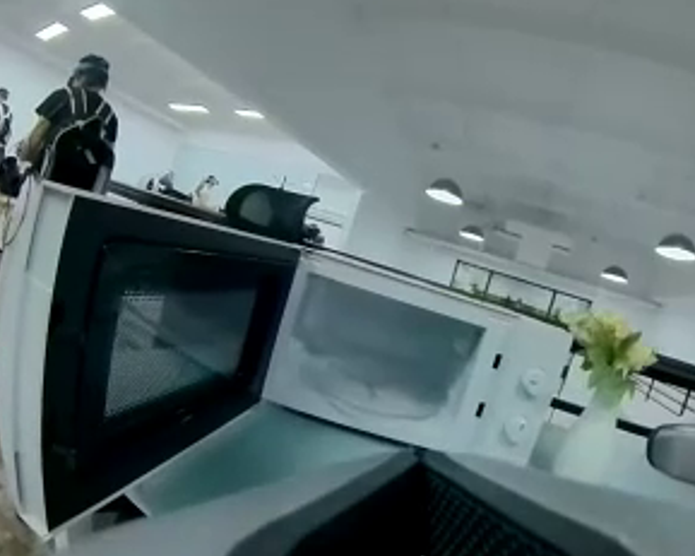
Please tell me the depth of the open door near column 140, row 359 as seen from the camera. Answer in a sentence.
Along the camera's viewing axis, the open door near column 140, row 359 is 29.0 centimeters out.
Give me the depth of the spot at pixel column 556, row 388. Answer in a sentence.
The spot at pixel column 556, row 388 sits 45.0 centimeters from the camera.
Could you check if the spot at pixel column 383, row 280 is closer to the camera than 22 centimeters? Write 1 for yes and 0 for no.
0
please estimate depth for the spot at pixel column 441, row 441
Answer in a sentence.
Seen from the camera, the spot at pixel column 441, row 441 lies at a depth of 50.4 centimeters.
